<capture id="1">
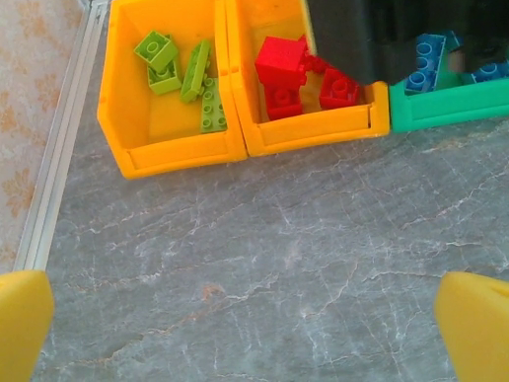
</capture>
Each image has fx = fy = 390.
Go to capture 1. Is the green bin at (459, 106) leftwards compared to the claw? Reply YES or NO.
NO

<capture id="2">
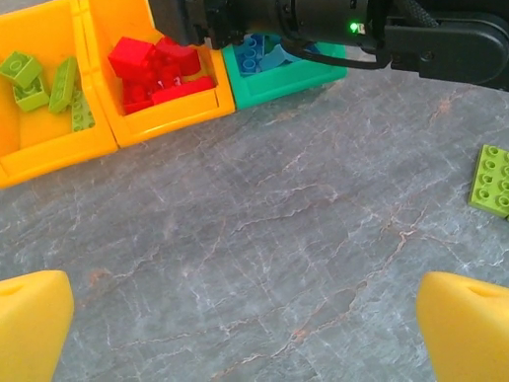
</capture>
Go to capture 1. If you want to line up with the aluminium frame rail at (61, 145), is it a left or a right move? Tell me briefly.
Left!

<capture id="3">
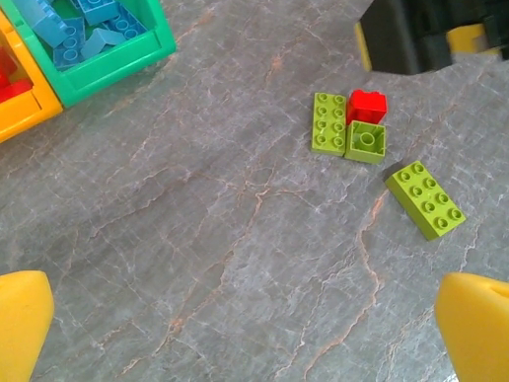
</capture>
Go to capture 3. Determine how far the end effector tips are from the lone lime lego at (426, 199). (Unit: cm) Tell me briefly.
Roughly 29.2 centimetres.

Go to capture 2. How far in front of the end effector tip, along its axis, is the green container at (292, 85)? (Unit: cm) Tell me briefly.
30.8 centimetres forward.

